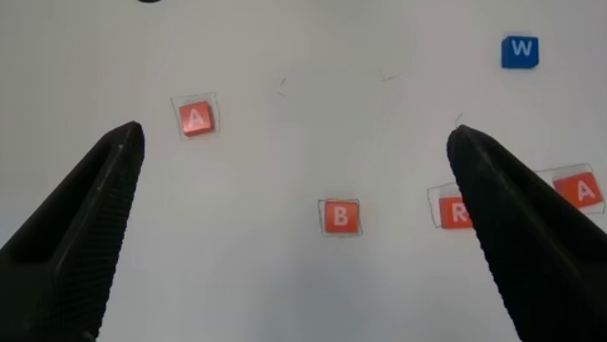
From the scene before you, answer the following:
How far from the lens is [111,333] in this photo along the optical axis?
0.389m

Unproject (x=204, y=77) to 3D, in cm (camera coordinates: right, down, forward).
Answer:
(-10.7, -10.1, 42.6)

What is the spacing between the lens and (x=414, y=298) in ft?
1.338

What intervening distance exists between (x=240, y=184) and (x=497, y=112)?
0.274 meters

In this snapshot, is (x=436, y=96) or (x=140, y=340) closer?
(x=140, y=340)

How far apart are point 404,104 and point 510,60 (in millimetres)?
115

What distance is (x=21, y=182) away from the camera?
0.404 meters

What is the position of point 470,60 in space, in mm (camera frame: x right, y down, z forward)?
(175, -116, 441)

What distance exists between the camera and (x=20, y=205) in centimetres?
40.0

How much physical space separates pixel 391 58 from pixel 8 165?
16.84 inches

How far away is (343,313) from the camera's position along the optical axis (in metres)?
0.403

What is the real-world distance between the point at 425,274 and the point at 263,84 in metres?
0.250

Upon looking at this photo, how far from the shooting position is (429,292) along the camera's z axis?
1.343ft

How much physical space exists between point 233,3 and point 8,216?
334 mm

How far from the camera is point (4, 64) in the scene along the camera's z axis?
1.375 feet

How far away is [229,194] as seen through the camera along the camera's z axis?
1.351 ft

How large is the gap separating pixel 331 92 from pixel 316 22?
81mm

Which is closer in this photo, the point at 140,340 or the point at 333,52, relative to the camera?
the point at 140,340

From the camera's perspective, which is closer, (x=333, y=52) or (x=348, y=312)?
(x=348, y=312)

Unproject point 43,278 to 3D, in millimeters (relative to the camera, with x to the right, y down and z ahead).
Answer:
(-47, 19, 69)

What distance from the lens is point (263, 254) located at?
15.98 inches
